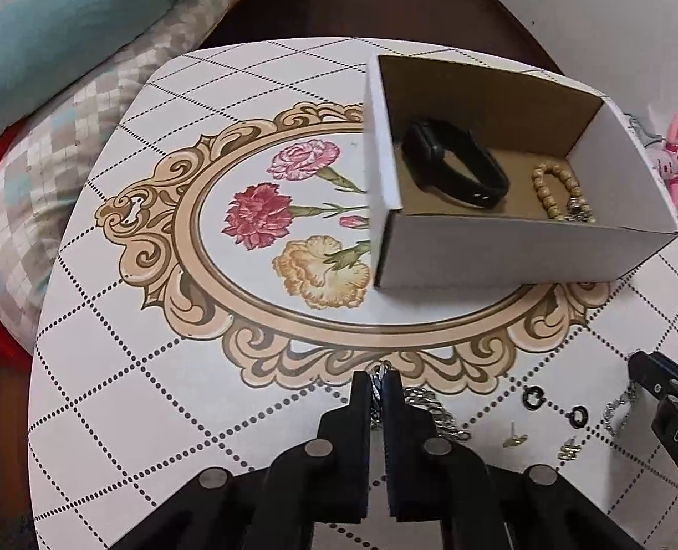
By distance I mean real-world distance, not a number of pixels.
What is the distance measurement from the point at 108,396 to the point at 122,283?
2.77 inches

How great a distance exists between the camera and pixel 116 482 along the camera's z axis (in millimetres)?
134

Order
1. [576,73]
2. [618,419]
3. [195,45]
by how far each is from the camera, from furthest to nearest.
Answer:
[576,73], [195,45], [618,419]

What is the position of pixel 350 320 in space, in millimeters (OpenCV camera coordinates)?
(6, 24, 174)

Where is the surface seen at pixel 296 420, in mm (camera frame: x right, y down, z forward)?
(-21, 70, 153)

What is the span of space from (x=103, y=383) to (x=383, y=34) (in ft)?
4.650

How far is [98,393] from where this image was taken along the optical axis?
0.155m

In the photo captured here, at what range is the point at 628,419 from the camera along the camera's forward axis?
0.141 metres

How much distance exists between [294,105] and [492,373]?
237mm

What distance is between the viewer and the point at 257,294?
0.181 metres

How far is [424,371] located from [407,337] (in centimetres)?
2.0

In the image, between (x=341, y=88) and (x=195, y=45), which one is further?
(x=195, y=45)

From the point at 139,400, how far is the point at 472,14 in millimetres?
1974

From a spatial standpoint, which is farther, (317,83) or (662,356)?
(317,83)

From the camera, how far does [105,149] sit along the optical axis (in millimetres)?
238

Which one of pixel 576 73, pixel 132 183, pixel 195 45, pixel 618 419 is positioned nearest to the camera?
pixel 618 419

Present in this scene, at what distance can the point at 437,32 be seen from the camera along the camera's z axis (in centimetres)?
113.4

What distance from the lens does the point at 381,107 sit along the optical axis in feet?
0.469

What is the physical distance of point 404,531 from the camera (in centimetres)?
12.8

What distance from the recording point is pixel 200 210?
20.5 cm

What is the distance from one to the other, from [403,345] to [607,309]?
0.145 m

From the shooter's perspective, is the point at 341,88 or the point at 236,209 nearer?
the point at 236,209

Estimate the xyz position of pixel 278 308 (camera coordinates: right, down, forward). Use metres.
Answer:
(-0.032, 0.018, 0.177)
